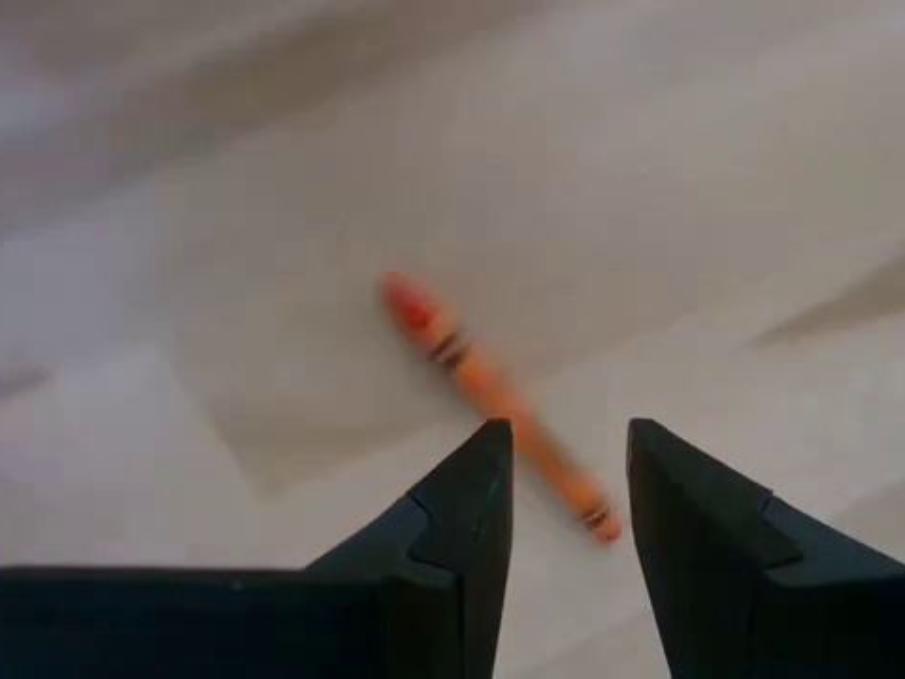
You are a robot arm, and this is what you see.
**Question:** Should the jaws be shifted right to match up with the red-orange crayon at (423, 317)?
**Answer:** nope

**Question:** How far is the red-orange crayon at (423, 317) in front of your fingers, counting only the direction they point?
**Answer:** 33 millimetres

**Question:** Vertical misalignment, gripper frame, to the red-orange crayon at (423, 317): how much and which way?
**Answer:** up 15 millimetres

